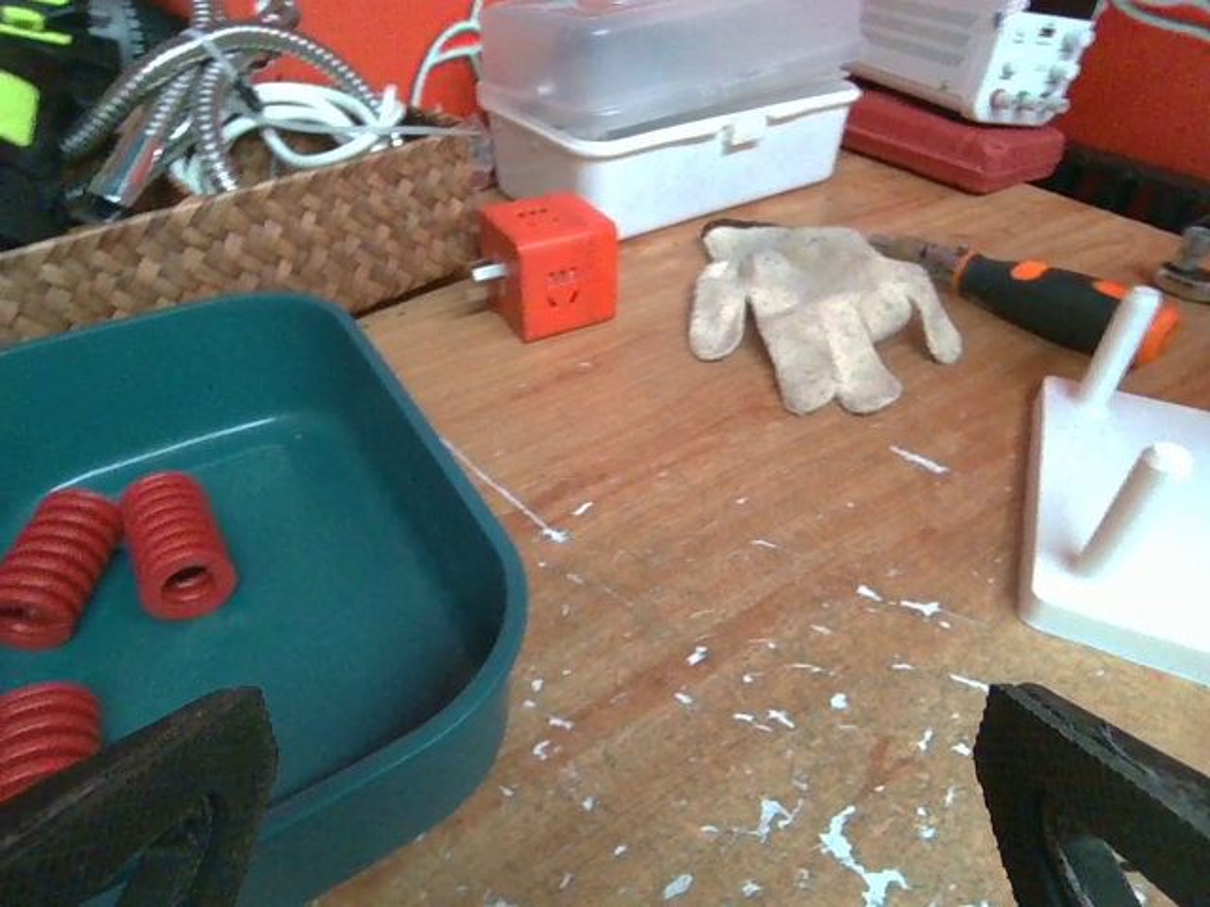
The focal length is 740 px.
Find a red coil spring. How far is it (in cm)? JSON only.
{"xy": [51, 567], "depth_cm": 24.9}
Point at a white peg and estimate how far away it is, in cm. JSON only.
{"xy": [1165, 463], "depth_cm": 22.7}
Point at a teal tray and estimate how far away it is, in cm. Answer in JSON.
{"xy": [375, 609], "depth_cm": 26.8}
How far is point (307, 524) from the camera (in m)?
0.299
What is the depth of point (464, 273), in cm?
47.5
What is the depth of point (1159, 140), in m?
0.609
